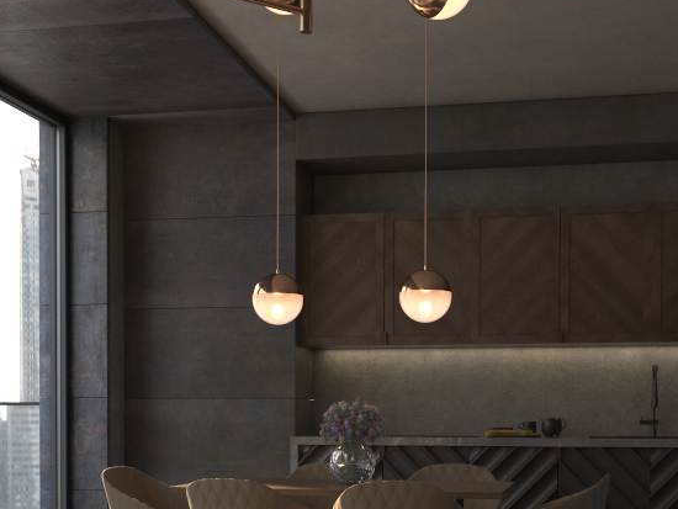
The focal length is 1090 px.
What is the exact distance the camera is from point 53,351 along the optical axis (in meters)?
6.98

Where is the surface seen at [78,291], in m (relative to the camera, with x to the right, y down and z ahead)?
(-1.69, 0.25, 7.15)

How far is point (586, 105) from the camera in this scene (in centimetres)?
692

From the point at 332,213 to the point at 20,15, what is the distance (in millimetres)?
2755

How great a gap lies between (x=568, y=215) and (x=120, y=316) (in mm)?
3012

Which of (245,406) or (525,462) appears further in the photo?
(245,406)

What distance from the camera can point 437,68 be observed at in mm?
6420

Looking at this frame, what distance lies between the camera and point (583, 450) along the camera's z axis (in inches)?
257

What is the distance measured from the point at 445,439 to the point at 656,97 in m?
2.44

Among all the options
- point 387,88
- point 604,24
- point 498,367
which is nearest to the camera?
point 604,24

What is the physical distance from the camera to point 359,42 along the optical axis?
601cm

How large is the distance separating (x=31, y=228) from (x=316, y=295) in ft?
6.03

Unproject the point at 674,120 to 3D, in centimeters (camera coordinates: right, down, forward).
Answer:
(204, -80, 679)

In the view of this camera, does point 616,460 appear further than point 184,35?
Yes

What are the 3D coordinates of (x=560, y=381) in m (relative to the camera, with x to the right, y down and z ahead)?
(1.47, 0.84, 7.18)

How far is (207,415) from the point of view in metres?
7.19

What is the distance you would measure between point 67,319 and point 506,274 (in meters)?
2.84

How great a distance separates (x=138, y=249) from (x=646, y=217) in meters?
3.32

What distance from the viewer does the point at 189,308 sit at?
24.0 ft

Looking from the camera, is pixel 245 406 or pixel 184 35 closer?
pixel 184 35

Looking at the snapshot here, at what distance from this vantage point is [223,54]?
608 centimetres

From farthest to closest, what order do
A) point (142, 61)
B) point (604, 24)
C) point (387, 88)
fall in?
point (387, 88) → point (142, 61) → point (604, 24)

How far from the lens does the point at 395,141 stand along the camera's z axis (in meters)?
7.17
